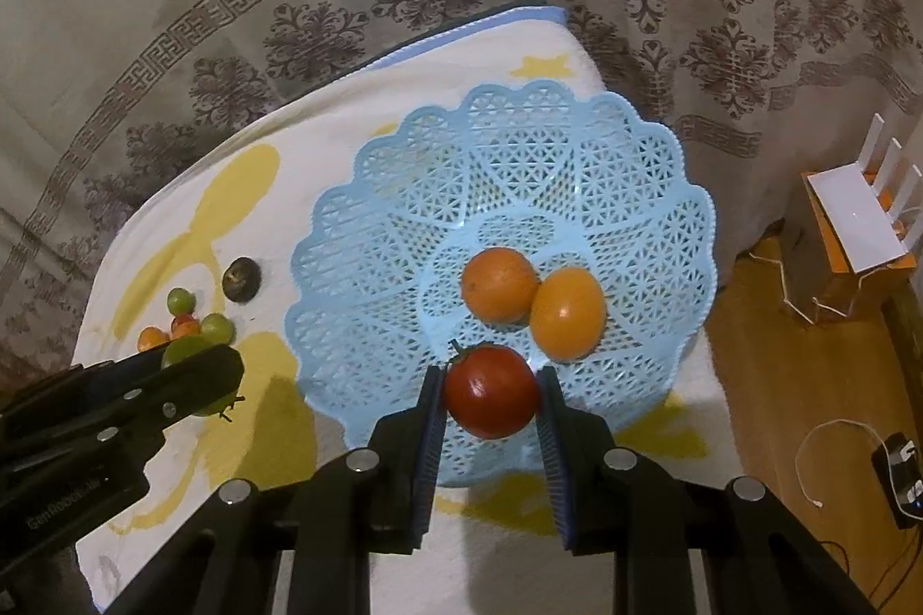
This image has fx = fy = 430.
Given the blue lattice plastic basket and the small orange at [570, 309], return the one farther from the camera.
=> I think the blue lattice plastic basket.
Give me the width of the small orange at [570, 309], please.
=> About 3.4 centimetres.
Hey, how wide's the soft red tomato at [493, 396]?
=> It measures about 2.7 centimetres.
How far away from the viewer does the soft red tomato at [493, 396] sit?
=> Close to 10.9 centimetres.
